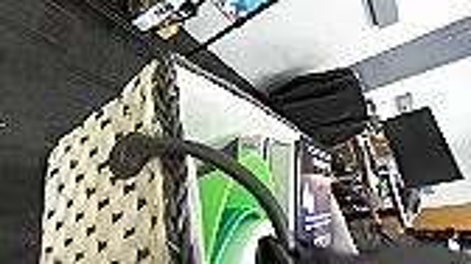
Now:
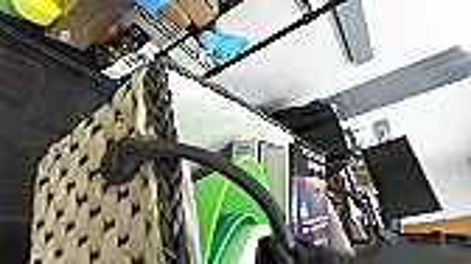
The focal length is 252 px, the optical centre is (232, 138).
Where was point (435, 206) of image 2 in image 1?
[458, 175]
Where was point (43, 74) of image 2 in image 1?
[78, 26]
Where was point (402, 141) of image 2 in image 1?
[424, 111]
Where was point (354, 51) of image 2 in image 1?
[379, 15]
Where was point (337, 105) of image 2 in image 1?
[360, 75]
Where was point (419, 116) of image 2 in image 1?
[445, 90]
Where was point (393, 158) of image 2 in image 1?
[415, 129]
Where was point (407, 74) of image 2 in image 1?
[435, 40]
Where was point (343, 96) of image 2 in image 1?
[364, 66]
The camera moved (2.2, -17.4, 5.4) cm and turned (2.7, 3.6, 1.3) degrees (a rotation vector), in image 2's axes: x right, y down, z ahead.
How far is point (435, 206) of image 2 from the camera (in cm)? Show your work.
In image 1: (458, 175)
Lens distortion: small
Corrected for the turn = (458, 175) rotated by (-2.7, -3.6, -1.3) degrees = (433, 180)
Parallax in y = 180 - 206 = -26 px
Pixels from centre = 180 - 138 = 42 px
Depth = (focal length * move down - pixels from centre * move ahead) / parallax = (252 * (-17.4) - 42 * 5.4) / (-26) = (-4384.8 - 226.8) / (-26) = -4611.6 / (-26) = 177.4 cm
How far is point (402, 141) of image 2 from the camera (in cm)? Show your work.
In image 1: (424, 111)
Lens distortion: small
Corrected for the turn = (424, 111) rotated by (-2.7, -3.6, -1.3) degrees = (399, 120)
Parallax in y = 120 - 141 = -21 px
Pixels from centre = 120 - 138 = -18 px
Depth = (focal length * move down - pixels from centre * move ahead) / parallax = (252 * (-17.4) - (-18) * 5.4) / (-21) = (-4384.8 - (-97.2)) / (-21) = -4287.6 / (-21) = 204.2 cm
